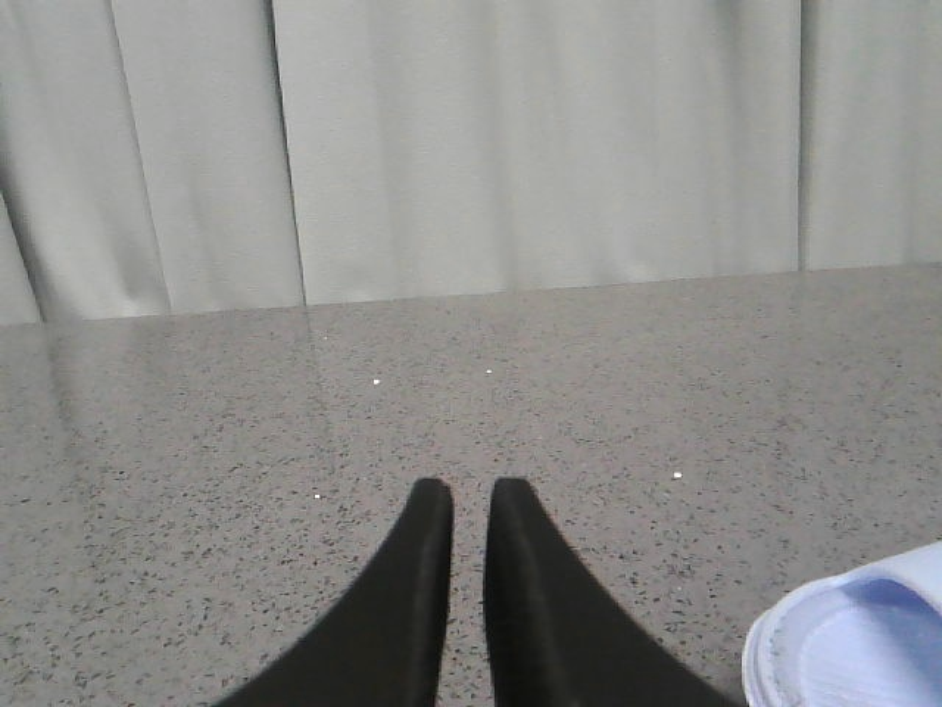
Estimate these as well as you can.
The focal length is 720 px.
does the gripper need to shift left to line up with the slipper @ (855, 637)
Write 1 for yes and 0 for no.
0
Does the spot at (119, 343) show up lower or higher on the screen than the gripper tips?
higher
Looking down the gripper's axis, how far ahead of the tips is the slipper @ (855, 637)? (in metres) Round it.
approx. 0.06 metres
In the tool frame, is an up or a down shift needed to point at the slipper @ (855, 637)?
down
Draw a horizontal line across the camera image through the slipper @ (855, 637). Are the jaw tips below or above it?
above
